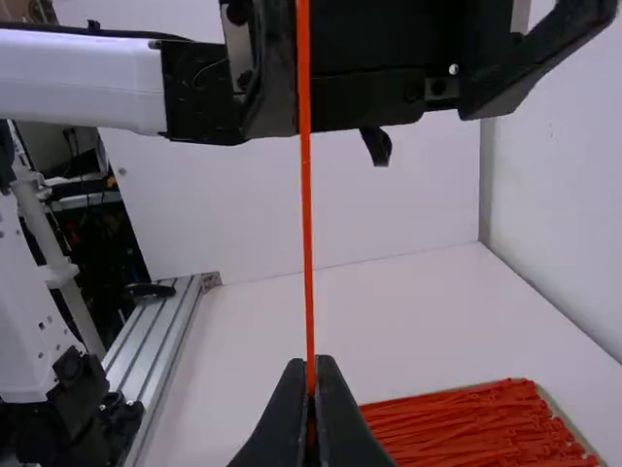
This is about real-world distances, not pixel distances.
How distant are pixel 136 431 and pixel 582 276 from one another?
0.704 meters

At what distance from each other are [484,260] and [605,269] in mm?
277

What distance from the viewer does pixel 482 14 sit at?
0.124 metres

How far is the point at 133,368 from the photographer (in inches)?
24.17

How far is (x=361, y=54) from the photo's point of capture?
139mm

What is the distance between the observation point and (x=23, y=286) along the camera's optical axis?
1.088 feet

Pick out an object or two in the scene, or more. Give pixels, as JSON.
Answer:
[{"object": "tie", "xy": [307, 244]}]

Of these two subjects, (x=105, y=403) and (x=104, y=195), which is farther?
(x=104, y=195)

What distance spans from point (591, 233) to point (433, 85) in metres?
0.579

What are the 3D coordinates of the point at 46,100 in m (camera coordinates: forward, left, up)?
(0.233, 0.165, 0.085)

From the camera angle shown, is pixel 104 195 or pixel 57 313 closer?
pixel 57 313

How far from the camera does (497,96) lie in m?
0.118

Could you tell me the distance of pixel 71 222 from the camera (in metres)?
1.699

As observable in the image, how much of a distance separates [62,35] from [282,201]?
613 mm

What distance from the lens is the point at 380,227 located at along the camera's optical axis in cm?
87.2

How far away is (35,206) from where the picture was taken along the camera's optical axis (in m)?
1.019

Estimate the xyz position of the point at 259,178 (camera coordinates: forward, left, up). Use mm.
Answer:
(807, 112, 125)

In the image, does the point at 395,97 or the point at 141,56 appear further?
the point at 141,56
